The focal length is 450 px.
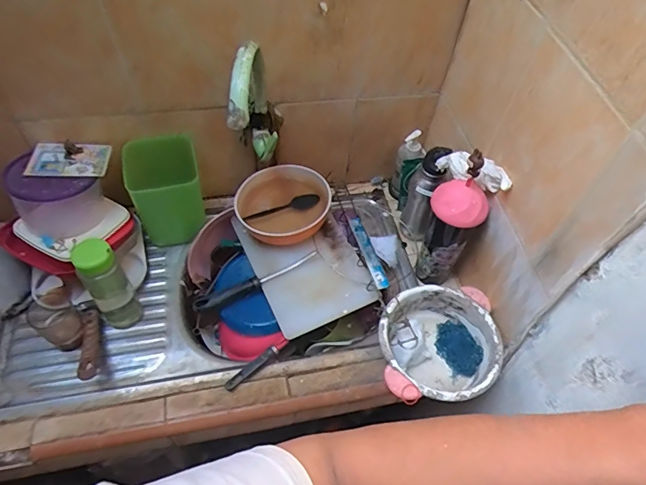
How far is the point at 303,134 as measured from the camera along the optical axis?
0.957 meters

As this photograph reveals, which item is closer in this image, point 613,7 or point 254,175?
point 613,7

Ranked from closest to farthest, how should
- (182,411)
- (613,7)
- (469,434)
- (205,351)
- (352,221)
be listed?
(469,434)
(613,7)
(182,411)
(205,351)
(352,221)

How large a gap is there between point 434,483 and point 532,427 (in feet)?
0.258

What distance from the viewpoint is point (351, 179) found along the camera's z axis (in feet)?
3.479

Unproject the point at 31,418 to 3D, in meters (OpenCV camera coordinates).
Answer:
(-0.495, 0.298, 0.762)

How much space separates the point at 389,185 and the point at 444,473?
0.813m

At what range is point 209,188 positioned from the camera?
1.012m

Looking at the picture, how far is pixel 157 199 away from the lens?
887mm

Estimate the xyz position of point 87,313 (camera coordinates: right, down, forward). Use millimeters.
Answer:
(-446, 135, 852)

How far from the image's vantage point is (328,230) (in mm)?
907

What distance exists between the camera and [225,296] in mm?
842

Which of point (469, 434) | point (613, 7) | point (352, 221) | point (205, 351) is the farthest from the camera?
point (352, 221)

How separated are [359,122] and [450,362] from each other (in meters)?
0.509

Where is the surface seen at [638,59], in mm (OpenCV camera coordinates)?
(325, -188, 462)

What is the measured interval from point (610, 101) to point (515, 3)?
0.786 feet

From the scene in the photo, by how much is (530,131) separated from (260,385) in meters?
0.590

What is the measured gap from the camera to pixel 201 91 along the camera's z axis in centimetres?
102.3

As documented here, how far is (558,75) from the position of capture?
579mm

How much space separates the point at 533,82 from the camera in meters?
0.631

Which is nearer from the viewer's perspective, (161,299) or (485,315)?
(485,315)

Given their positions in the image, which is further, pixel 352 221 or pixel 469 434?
pixel 352 221

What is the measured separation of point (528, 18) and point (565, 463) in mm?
578
